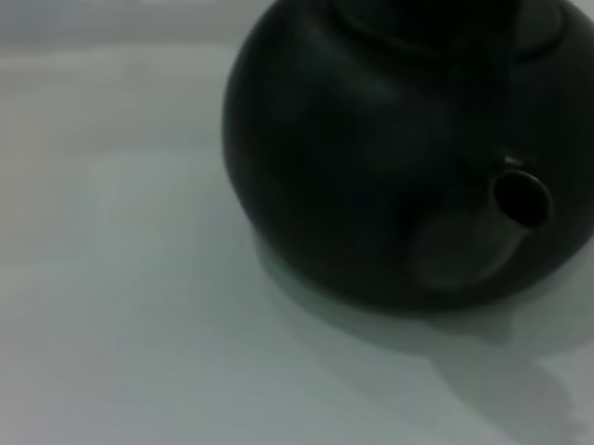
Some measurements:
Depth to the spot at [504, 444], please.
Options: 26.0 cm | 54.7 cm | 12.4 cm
26.0 cm
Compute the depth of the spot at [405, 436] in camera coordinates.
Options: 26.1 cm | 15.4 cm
26.1 cm
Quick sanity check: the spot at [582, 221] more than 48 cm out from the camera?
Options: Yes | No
No
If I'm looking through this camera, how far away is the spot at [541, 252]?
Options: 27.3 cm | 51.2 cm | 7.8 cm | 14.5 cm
27.3 cm
